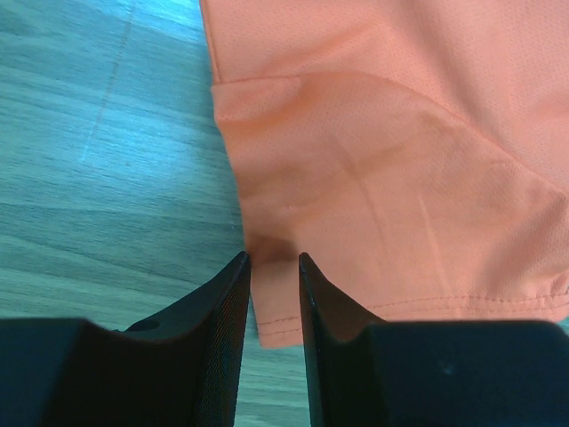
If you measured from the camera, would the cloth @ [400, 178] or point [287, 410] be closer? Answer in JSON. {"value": "cloth @ [400, 178]"}
